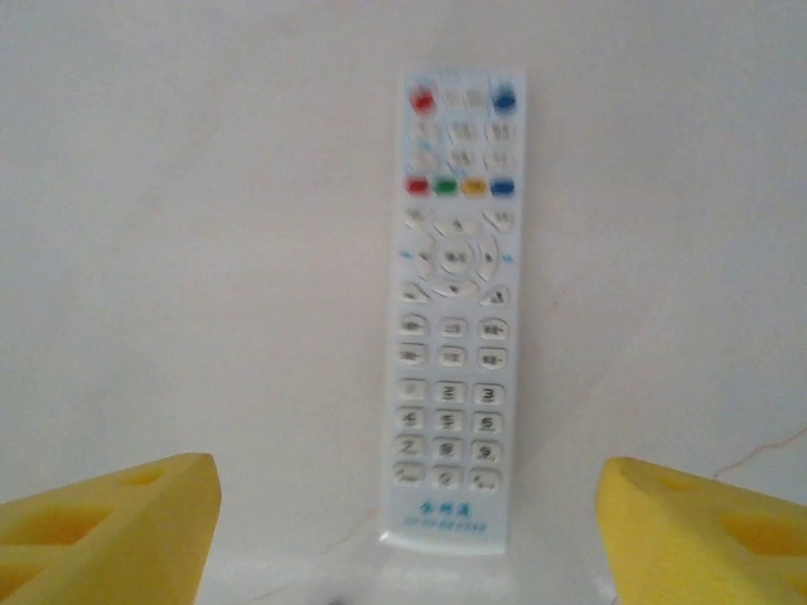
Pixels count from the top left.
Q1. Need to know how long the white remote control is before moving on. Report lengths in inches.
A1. 7.1

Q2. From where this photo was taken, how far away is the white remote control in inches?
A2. 7.1

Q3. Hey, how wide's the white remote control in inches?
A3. 1.8

